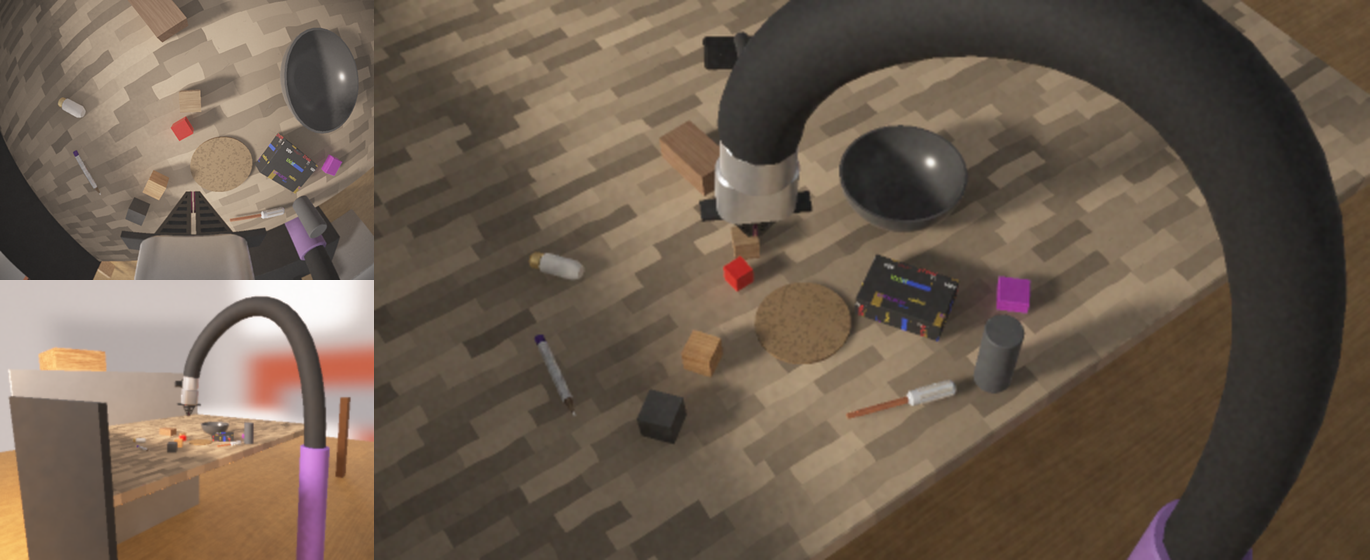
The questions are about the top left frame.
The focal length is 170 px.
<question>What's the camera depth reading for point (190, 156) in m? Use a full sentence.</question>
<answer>In camera coordinates, point (190, 156) has a depth of 0.256 m.</answer>
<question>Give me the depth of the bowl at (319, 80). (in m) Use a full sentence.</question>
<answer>From the viewpoint of this photo, the bowl at (319, 80) is 0.193 m away.</answer>
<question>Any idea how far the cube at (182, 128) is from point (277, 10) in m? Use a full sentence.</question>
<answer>Measured point to point, the cube at (182, 128) and point (277, 10) are 0.221 m apart.</answer>
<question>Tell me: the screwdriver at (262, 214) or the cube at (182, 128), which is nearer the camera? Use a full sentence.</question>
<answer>Between the screwdriver at (262, 214) and the cube at (182, 128), the lens is nearest to the cube.</answer>
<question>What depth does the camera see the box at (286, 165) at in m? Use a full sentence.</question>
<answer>The range from the camera to the box at (286, 165) is 0.219 m.</answer>
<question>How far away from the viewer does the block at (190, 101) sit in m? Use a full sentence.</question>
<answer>From the look of it, the block at (190, 101) is 0.201 m from the camera.</answer>
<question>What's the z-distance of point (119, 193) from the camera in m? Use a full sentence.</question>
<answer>The camera is separated from point (119, 193) by 0.295 m.</answer>
